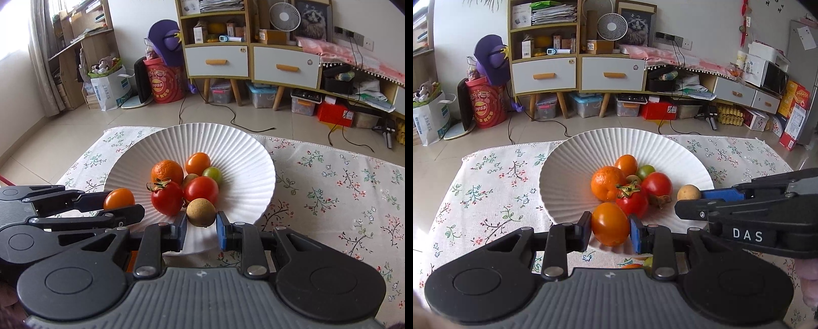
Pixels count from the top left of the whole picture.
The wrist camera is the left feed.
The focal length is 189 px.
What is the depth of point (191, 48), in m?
0.89
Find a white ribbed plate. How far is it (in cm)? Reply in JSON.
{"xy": [247, 157], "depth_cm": 23.6}
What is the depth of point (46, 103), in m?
1.45
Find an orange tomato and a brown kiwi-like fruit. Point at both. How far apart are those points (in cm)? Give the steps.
Orange tomato: at (119, 198), depth ≈ 16.4 cm
Brown kiwi-like fruit: at (201, 211), depth ≈ 13.2 cm
Difference across the image ≈ 7.7 cm
Depth difference = 16.4 - 13.2 = 3.2 cm
Distance = √(difference across the image² + depth difference²) = √(7.7² + 3.2²) = 8.3 cm
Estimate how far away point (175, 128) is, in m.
0.29
